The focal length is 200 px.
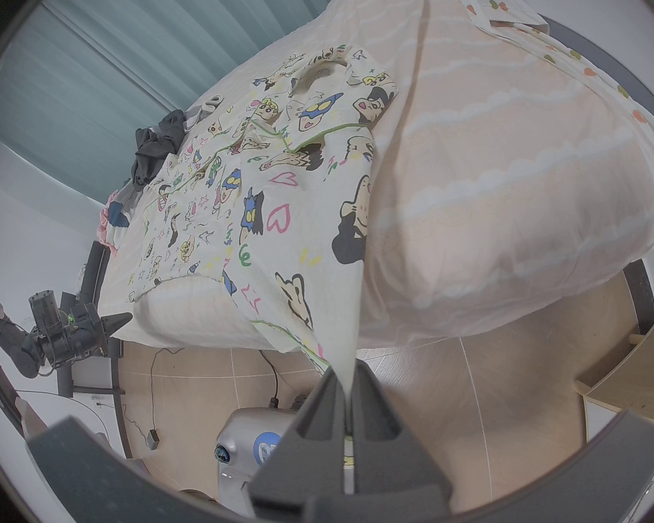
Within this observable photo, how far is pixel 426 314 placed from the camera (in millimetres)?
153

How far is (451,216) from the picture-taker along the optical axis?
0.121 meters

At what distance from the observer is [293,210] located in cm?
11.8

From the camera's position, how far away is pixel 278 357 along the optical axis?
2.110ft

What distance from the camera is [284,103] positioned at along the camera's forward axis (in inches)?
9.49

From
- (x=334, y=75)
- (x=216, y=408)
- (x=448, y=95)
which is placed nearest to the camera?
(x=448, y=95)

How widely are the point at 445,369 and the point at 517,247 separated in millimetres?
462

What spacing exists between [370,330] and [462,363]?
0.426 meters

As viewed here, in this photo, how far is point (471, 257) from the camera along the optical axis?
0.373 feet

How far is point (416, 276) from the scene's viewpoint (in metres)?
0.131

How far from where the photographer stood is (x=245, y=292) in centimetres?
14.6

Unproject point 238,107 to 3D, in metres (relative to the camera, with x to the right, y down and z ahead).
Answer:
(-0.188, -0.315, 0.334)

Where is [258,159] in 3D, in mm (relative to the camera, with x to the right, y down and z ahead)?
(-66, -97, 175)

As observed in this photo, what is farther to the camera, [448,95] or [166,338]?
[166,338]

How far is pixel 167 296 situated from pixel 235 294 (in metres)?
0.208

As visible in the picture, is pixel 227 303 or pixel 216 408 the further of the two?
pixel 216 408

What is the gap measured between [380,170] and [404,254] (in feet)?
0.239

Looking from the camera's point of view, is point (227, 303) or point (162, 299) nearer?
point (227, 303)

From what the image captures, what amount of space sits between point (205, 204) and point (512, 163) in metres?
0.361

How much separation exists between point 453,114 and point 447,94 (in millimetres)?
33

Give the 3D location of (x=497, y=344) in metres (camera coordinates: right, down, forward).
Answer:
(0.424, 0.212, 0.377)

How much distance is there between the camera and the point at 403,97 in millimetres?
154

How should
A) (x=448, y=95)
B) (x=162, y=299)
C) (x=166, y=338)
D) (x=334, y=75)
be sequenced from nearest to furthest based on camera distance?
(x=448, y=95), (x=334, y=75), (x=162, y=299), (x=166, y=338)
